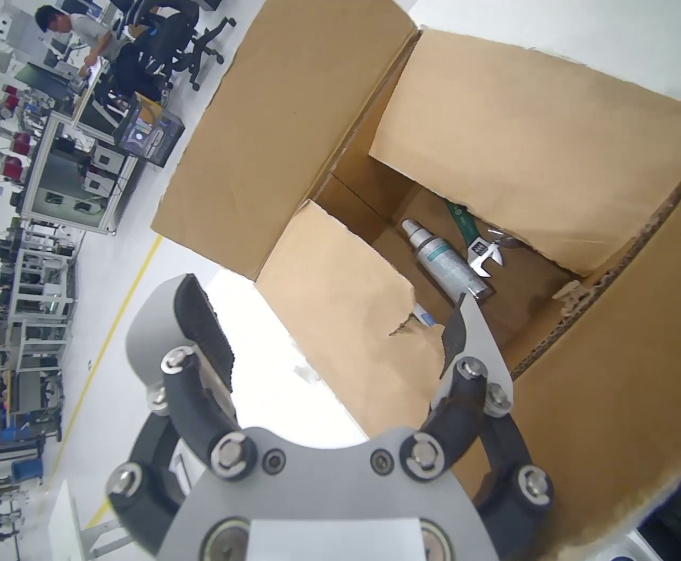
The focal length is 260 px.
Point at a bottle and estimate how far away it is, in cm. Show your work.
Location: (443, 260)
Opposite edges: (430, 273), (454, 250)
Size in the image = √((454 − 430)² + (273 − 250)²) = 33 px
True size ≈ 4.0 cm
Distance = focal length × true size / size in the image = 260 × 4.0 / 33 = 31.5 cm
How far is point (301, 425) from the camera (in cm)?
42.9
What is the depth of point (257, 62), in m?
0.222
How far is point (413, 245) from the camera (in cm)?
34.6
